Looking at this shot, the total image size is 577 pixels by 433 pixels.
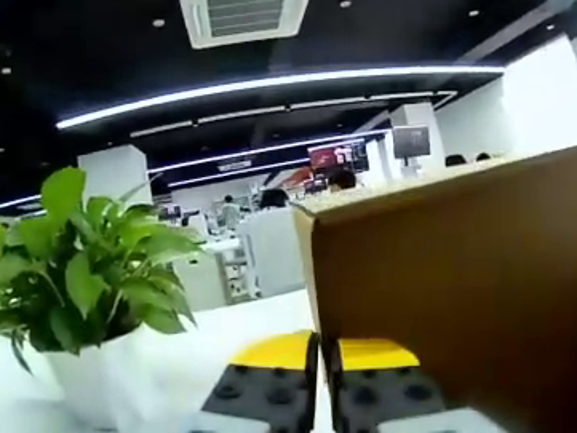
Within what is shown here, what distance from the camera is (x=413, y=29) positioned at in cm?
289.2

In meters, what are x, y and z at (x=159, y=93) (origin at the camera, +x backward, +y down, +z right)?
(-3.259, -1.283, -1.418)

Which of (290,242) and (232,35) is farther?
(232,35)

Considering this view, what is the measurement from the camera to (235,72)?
3215 mm

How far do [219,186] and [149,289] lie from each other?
5.019 meters

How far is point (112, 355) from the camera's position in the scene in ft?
1.148

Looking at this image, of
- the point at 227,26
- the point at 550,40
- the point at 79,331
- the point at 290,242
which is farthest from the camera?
the point at 550,40

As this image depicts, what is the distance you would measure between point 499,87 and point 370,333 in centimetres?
552.1

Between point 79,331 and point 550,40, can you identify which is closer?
point 79,331

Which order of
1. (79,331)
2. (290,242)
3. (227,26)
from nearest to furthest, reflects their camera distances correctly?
1. (79,331)
2. (290,242)
3. (227,26)

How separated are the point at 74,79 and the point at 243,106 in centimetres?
221.0

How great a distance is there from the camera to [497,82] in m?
4.152

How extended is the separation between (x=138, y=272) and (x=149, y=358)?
29.2 centimetres

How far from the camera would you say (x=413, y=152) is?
10.058 ft

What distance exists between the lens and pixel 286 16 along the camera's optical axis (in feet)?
7.177

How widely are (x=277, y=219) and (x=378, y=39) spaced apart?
2830 mm

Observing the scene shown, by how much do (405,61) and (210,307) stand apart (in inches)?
136.50

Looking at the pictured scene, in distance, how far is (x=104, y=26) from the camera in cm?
200.7

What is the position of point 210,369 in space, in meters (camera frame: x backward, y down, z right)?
(-0.525, 0.264, -0.137)

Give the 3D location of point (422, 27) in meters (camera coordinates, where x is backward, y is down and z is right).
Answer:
(-2.880, -1.936, 1.371)

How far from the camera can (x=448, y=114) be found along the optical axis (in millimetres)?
5099

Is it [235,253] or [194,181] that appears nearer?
[235,253]

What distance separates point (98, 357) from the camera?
13.13 inches
